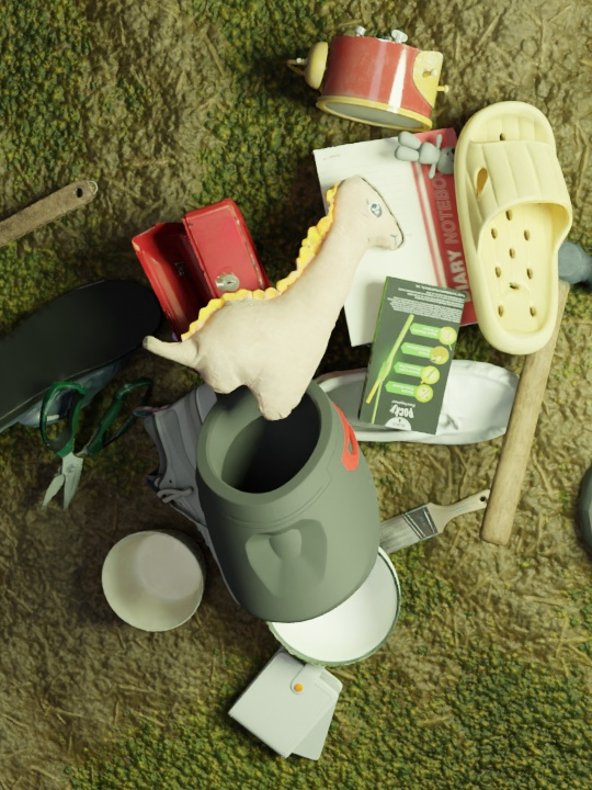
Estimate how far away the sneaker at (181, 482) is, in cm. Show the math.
Edge pixels: (215, 392), (213, 559)
Physical span across the line of sight: about 18.4 cm
Apparent span = sqrt((215 - 213)^2 + (559 - 392)^2) = 167 px
Focal length: about 1010 px
Distance = focal length * physical span / apparent span = 1010 * 18.4 / 167 = 111.3 cm
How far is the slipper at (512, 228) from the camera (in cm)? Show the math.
Edge pixels: (500, 102), (535, 352)
Physical span across the line of sight: about 24.9 cm
Apparent span = sqrt((535 - 500)^2 + (352 - 102)^2) = 252 px
Distance = focal length * physical span / apparent span = 1010 * 24.9 / 252 = 99.8 cm
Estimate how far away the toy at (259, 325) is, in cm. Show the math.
Edge pixels: (156, 355), (368, 182)
Physical span across the line of sight: about 26.2 cm
Apparent span = sqrt((368 - 156)^2 + (355 - 182)^2) = 274 px
Distance = focal length * physical span / apparent span = 1010 * 26.2 / 274 = 96.6 cm
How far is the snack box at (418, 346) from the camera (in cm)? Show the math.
Edge pixels: (427, 284), (397, 430)
Physical span across the line of sight: about 15.1 cm
Apparent span = sqrt((427 - 397)^2 + (430 - 284)^2) = 149 px
Distance = focal length * physical span / apparent span = 1010 * 15.1 / 149 = 102.4 cm
